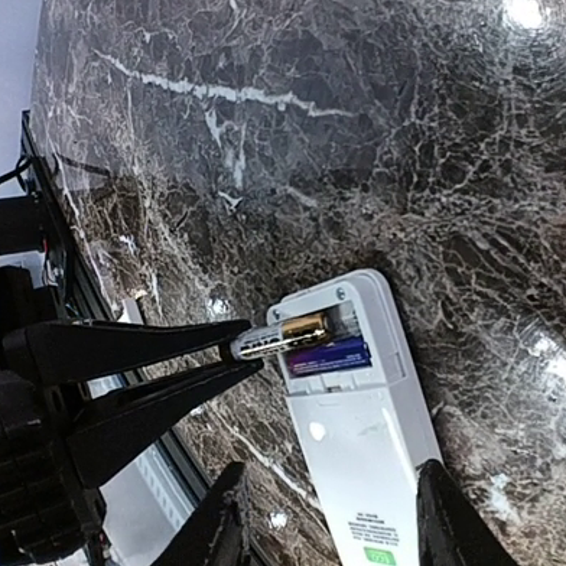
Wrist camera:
If a perception system reported the white strip seen at (173, 85)'s side relative to the gripper in the camera view with left and right swapped by a bug, which side would it report, left or right?
=> right
If I want a cropped picture showing the dark bluish battery seen at (342, 354) without the white strip seen at (173, 85), should I cut from the right or left side?
=> left
Suppose a depth-based mist overlay is applied to the picture. Which of the dark bluish battery seen at (342, 354) or the white strip seen at (173, 85) would be hidden less by the mist?
=> the dark bluish battery
With only the camera's flash as light, would the dark bluish battery seen at (342, 354) receive less flash light than the white strip seen at (173, 85)?
=> no
